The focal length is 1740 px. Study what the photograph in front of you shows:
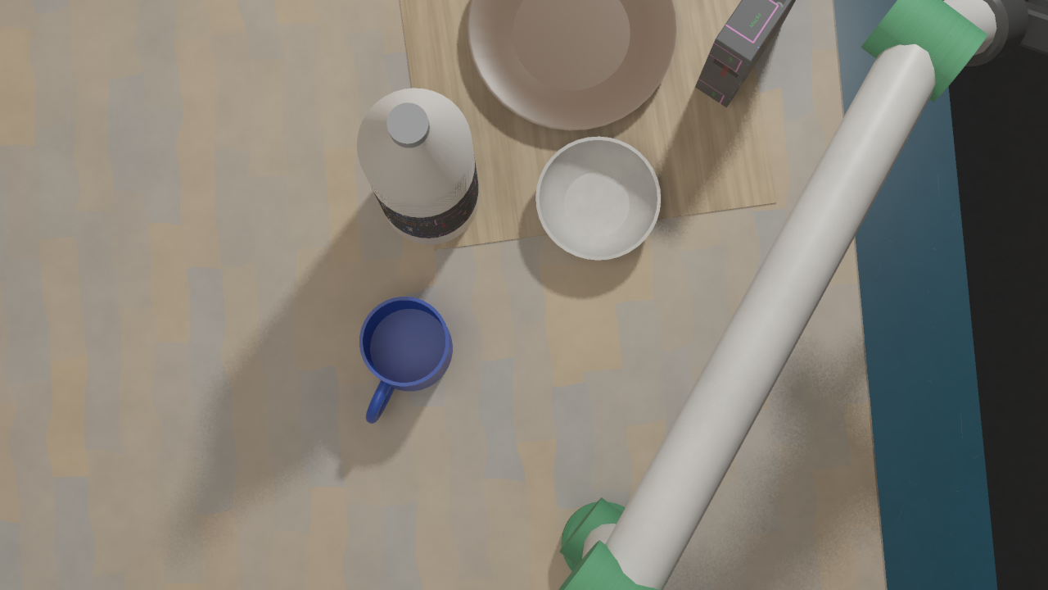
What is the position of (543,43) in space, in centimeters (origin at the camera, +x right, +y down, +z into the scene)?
(1.7, -22.6, 157.0)

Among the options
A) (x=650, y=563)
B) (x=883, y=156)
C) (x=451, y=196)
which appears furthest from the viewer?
(x=451, y=196)

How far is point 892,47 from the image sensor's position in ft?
3.680

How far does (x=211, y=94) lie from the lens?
1.571 metres

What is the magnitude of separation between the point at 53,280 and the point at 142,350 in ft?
0.335

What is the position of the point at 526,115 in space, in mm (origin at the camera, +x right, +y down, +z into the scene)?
(2, -159, 1544)

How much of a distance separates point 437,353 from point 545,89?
25.6 centimetres

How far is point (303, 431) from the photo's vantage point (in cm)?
153.7

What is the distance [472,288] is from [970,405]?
0.923 meters

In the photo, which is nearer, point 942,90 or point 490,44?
point 942,90

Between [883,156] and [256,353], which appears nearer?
[883,156]

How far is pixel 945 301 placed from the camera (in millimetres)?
2238

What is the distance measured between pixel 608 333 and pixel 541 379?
2.86 inches

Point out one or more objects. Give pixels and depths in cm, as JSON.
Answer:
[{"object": "box", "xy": [741, 47], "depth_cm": 140.1}, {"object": "bottle", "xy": [420, 165], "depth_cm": 128.8}]

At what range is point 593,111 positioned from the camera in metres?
1.552

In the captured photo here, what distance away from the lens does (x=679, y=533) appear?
1.014 metres

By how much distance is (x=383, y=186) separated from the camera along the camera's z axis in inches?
51.88

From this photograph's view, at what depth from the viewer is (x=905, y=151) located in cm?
226.0
